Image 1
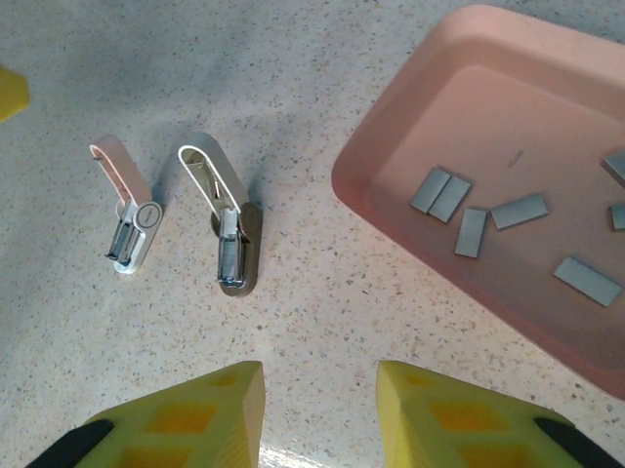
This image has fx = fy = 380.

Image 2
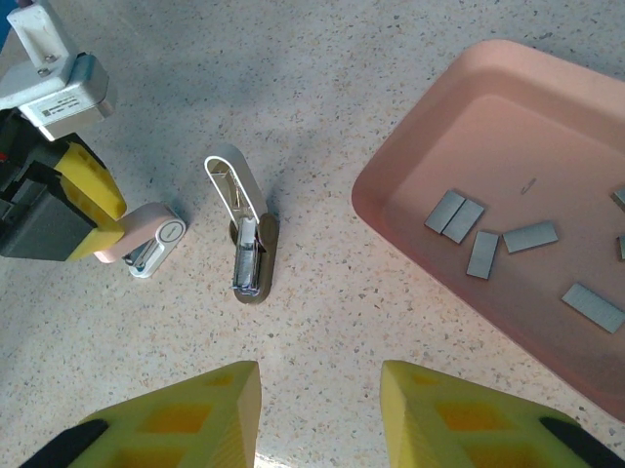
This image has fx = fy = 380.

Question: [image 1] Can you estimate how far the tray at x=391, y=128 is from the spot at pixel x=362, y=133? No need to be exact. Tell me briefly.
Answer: Around 26mm.

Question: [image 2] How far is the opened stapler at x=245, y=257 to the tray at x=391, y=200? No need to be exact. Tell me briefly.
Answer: 109mm

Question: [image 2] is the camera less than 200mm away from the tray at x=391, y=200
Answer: no

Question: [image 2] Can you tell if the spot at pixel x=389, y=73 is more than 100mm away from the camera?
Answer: yes

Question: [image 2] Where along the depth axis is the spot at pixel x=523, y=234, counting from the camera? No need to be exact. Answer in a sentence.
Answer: The camera is 216mm from the spot at pixel x=523, y=234.

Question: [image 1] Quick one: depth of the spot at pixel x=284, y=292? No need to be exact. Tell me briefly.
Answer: Roughly 260mm from the viewpoint.

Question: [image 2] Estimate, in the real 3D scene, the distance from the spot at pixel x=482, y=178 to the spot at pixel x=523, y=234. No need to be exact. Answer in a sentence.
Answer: That's roughly 44mm.

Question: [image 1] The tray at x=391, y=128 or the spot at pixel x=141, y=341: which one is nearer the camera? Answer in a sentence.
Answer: Pretty sure it's the tray at x=391, y=128.

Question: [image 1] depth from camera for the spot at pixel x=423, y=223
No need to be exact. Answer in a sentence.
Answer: Its depth is about 229mm.

